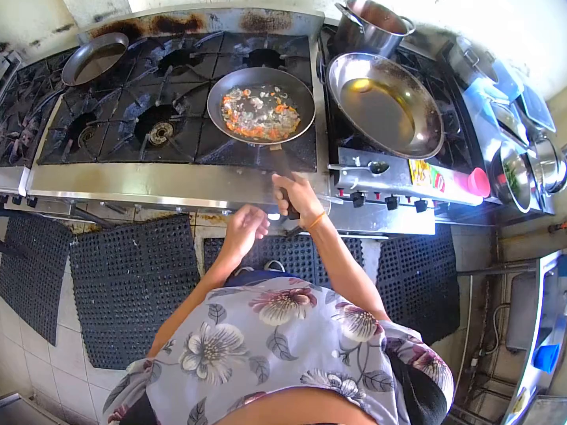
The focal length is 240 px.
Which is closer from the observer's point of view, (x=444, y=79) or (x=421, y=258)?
(x=444, y=79)

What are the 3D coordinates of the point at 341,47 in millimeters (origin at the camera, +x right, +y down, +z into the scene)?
(218, -580, 700)

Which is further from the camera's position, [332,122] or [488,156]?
[488,156]

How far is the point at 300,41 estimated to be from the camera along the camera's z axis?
70.6 cm

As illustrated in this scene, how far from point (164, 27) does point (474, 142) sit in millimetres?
1343

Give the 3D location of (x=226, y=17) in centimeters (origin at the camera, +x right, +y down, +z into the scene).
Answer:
(-18.4, -69.3, 64.0)

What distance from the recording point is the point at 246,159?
591 millimetres

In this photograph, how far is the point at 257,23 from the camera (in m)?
0.674

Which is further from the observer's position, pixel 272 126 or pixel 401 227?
pixel 401 227

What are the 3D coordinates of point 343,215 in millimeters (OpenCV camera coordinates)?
(241, 13, 962)

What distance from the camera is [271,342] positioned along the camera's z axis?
0.201 metres

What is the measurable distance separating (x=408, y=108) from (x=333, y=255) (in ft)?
1.916

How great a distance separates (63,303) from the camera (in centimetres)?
107.5

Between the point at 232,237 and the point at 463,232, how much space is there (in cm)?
189.1

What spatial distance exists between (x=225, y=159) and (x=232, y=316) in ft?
1.428

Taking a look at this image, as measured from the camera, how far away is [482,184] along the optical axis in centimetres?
64.4

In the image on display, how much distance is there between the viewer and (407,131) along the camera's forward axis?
64.8 cm

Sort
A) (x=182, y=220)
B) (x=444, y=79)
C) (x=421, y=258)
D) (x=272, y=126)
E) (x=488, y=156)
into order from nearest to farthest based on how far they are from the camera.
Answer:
(x=272, y=126) < (x=488, y=156) < (x=444, y=79) < (x=182, y=220) < (x=421, y=258)

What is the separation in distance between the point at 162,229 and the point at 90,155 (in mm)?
810

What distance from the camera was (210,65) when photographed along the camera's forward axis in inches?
25.92

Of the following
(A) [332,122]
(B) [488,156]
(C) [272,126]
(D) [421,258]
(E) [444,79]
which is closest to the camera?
(C) [272,126]

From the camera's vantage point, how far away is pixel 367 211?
37.71 inches

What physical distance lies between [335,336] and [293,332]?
0.131ft
